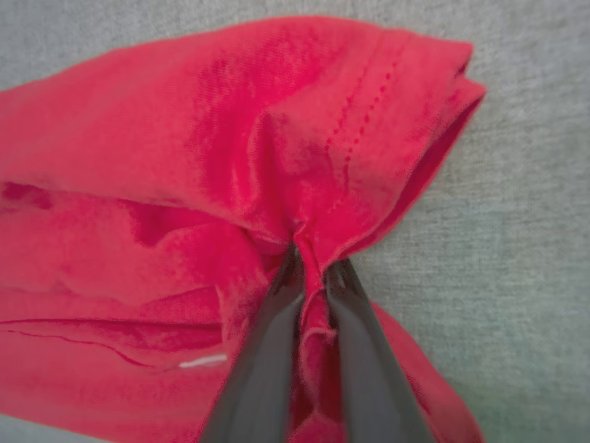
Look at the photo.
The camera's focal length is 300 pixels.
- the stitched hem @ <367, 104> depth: 7.7 cm
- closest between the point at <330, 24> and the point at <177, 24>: The point at <330, 24>
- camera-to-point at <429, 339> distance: 9.0 cm
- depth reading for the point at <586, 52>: 6.6 cm
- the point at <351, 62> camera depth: 7.9 cm
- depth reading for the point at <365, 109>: 7.7 cm
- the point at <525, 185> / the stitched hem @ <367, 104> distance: 4.6 cm
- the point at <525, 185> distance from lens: 7.4 cm
